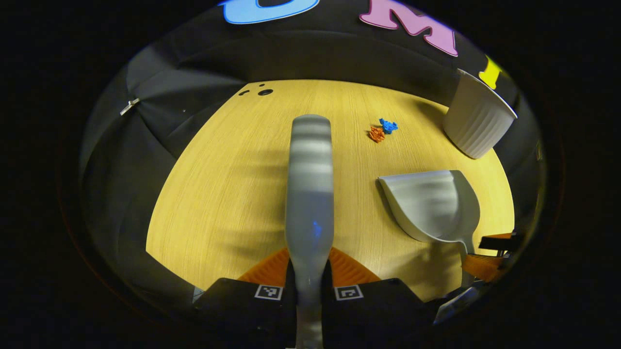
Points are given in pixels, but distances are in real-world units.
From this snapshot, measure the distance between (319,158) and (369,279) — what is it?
110 millimetres

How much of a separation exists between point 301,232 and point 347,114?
1.156 ft

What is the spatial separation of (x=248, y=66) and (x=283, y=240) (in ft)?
2.072

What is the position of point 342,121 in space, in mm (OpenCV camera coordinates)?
(77, -149, 336)

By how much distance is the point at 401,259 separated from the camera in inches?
6.73

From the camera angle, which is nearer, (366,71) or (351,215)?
(351,215)

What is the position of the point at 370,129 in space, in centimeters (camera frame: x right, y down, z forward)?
(14.1, -12.6, 32.3)

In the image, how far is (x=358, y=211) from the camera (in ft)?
0.725

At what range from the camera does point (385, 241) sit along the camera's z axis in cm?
19.1

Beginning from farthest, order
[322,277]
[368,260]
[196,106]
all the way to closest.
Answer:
[196,106] → [368,260] → [322,277]

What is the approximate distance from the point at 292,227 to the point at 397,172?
0.786 feet

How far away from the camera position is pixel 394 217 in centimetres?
21.1

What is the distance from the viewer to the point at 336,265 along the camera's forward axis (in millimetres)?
102

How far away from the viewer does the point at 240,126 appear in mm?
332

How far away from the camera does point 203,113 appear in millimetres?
496

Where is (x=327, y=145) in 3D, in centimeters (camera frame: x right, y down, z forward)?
(1.5, -3.1, 12.9)

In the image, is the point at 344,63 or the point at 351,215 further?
the point at 344,63

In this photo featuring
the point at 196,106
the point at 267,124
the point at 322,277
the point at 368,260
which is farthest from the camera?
the point at 196,106

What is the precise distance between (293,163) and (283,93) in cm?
42.3

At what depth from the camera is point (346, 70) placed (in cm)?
41.1

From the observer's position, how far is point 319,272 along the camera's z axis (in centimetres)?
9.4

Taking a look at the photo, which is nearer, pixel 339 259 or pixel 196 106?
pixel 339 259

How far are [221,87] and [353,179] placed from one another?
0.645 meters
